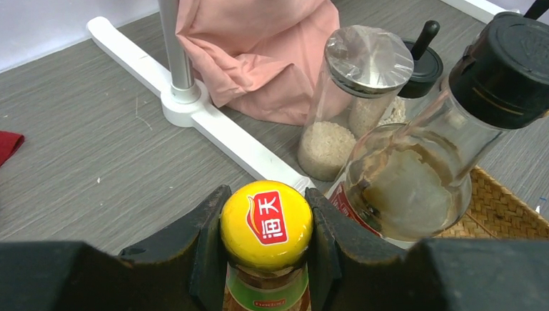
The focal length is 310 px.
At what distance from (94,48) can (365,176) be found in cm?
42.0

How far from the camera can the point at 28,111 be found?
35.3cm

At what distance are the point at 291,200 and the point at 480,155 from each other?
0.078 m

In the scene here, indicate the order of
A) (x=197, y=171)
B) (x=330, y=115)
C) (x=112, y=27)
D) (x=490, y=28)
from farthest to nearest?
1. (x=112, y=27)
2. (x=197, y=171)
3. (x=330, y=115)
4. (x=490, y=28)

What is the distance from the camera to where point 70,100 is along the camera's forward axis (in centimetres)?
36.7

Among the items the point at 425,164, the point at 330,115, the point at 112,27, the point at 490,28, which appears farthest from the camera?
the point at 112,27

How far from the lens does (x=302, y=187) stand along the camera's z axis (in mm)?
314

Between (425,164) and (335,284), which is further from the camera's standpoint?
(425,164)

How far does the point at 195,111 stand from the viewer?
1.143ft

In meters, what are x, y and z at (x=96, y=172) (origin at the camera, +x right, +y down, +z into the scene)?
(-0.189, 0.018, 0.323)

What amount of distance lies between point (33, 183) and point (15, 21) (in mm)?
217

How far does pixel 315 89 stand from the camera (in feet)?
0.894

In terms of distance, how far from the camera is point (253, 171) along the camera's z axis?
0.330 metres

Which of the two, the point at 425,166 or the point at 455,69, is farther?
the point at 425,166

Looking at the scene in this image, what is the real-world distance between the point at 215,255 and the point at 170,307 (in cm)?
4.1

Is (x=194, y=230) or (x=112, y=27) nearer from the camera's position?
(x=194, y=230)

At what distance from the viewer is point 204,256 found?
0.085m

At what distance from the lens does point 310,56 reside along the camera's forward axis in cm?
43.5

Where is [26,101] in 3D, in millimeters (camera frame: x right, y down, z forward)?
(-295, -64, 361)

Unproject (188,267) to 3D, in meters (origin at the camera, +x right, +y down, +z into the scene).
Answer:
(-0.020, 0.026, 0.070)

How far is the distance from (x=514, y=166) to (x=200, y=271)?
1.445ft

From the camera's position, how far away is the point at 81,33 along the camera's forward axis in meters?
0.429

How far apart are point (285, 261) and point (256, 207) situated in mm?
20
